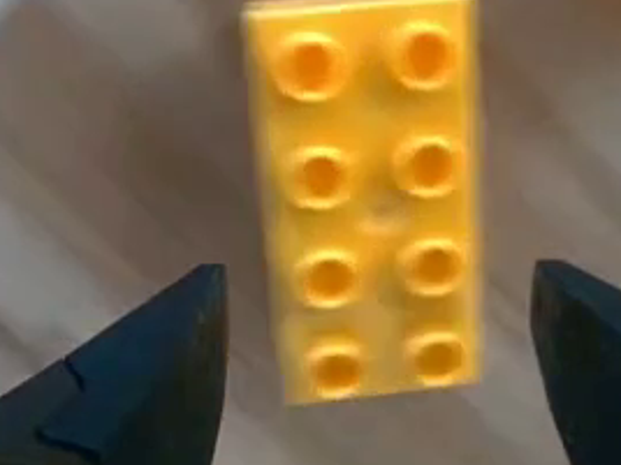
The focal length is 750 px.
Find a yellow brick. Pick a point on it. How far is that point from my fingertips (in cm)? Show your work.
Where the fingertips would meet: pixel (391, 292), depth ≈ 10.9 cm
Yellow brick: pixel (369, 193), depth ≈ 10.8 cm
Forward = object depth − fingertip depth = 10.8 − 10.9 = -0.1 cm
Right of the fingertips ≈ -0.3 cm
Down from the fingertips ≈ -1.4 cm
Total distance = √(forward² + right² + down²) = √((-0.1)² + (-0.3)² + (-1.4)²) = 1.4 cm
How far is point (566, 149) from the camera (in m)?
0.14
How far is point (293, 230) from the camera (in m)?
0.11
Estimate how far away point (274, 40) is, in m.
0.10
